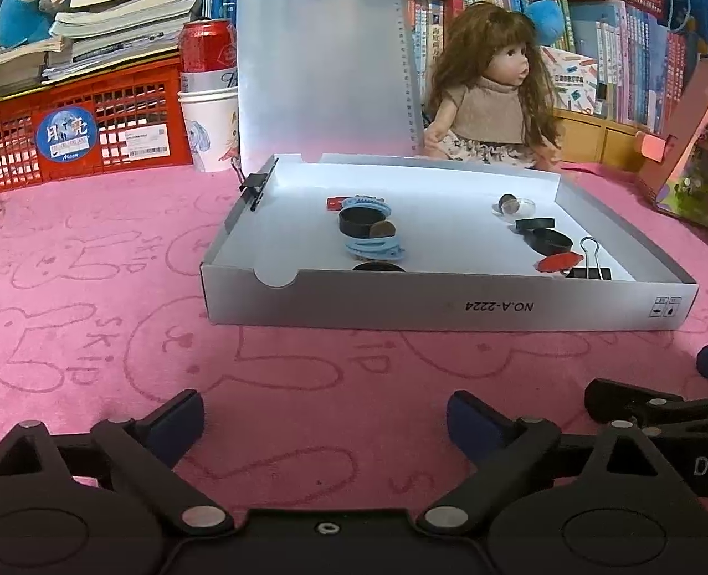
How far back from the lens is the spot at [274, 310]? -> 200 mm
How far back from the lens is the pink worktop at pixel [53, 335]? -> 187 mm
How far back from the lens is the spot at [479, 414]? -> 121 mm
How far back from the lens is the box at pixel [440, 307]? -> 200 mm
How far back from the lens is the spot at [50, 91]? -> 395 mm
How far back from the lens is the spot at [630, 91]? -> 565 mm
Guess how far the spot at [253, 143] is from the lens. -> 437 mm
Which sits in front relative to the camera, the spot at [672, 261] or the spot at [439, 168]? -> The spot at [672, 261]
